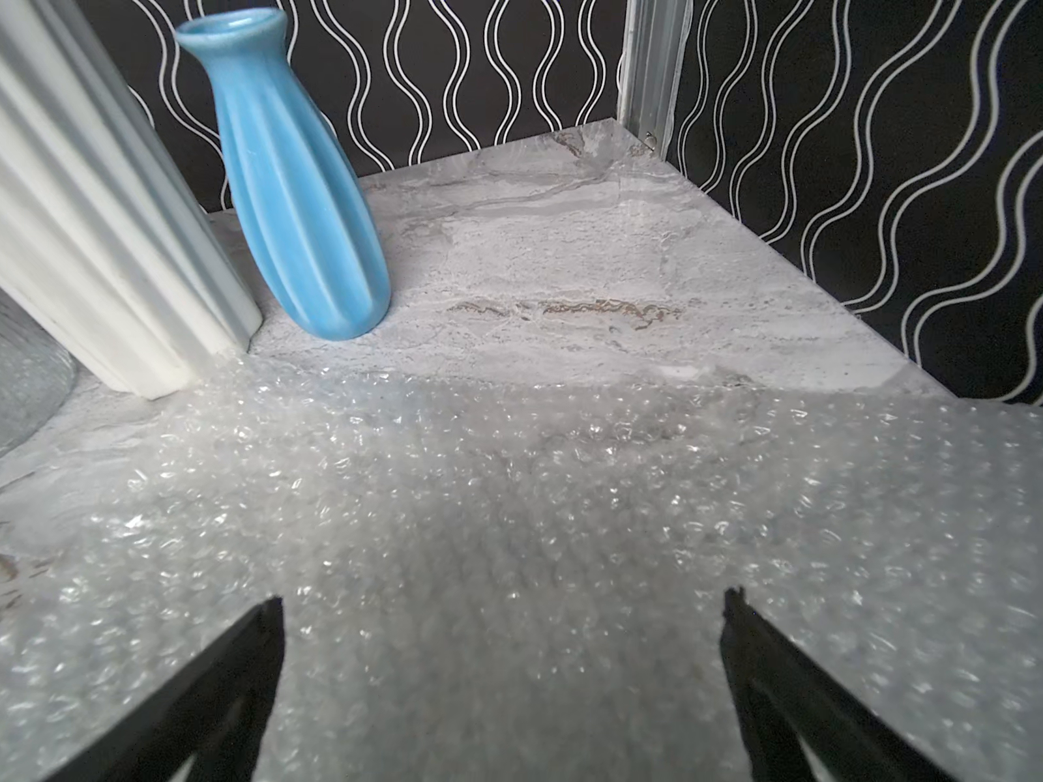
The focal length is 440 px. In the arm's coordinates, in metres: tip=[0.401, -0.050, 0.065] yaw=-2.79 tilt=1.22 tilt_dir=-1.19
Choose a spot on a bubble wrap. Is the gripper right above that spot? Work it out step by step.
Bubble wrap: at (499, 544)
Where the gripper would land: (525, 689)
Error right in the picture ~ -0.009 m
Error up in the picture ~ 0.042 m
Picture right, in the arm's axes = (cos(yaw), sin(yaw)) = (cos(-2.79), sin(-2.79)) = (-0.939, -0.344)
Picture up, in the arm's axes = (-sin(yaw), cos(yaw)) = (0.344, -0.939)
Move = error right * picture right + error up * picture up = -0.009 * (-0.939, -0.344) + 0.042 * (0.344, -0.939) = (0.023, -0.036) m
Goal = tip + move = (0.401, -0.050) + (0.023, -0.036) = (0.424, -0.086) m
Length of the move = sqrt(0.023**2 + (-0.036)**2) = 0.043 m
Lined up (within 0.02 m)? 0.043 >= 0.02, so no
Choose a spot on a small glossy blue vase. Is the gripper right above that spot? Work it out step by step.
Small glossy blue vase: at (299, 202)
Where the gripper would land: (525, 689)
Error right in the picture ~ -0.089 m
Error up in the picture ~ 0.149 m
Picture right, in the arm's axes = (cos(yaw), sin(yaw)) = (cos(-2.79), sin(-2.79)) = (-0.939, -0.344)
Picture up, in the arm's axes = (-sin(yaw), cos(yaw)) = (0.344, -0.939)
Move = error right * picture right + error up * picture up = -0.089 * (-0.939, -0.344) + 0.149 * (0.344, -0.939) = (0.135, -0.109) m
Goal = tip + move = (0.401, -0.050) + (0.135, -0.109) = (0.536, -0.159) m
Length of the move = sqrt(0.135**2 + (-0.109)**2) = 0.174 m
Lined up (within 0.02 m)? 0.174 >= 0.02, so no
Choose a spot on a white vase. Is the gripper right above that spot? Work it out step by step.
White vase: at (38, 169)
Where the gripper would land: (525, 689)
Error right in the picture ~ -0.161 m
Error up in the picture ~ 0.124 m
Picture right, in the arm's axes = (cos(yaw), sin(yaw)) = (cos(-2.79), sin(-2.79)) = (-0.939, -0.344)
Picture up, in the arm's axes = (-sin(yaw), cos(yaw)) = (0.344, -0.939)
Move = error right * picture right + error up * picture up = -0.161 * (-0.939, -0.344) + 0.124 * (0.344, -0.939) = (0.194, -0.061) m
Goal = tip + move = (0.401, -0.050) + (0.194, -0.061) = (0.595, -0.111) m
Length of the move = sqrt(0.194**2 + (-0.061)**2) = 0.203 m
Lined up (within 0.02 m)? 0.203 >= 0.02, so no
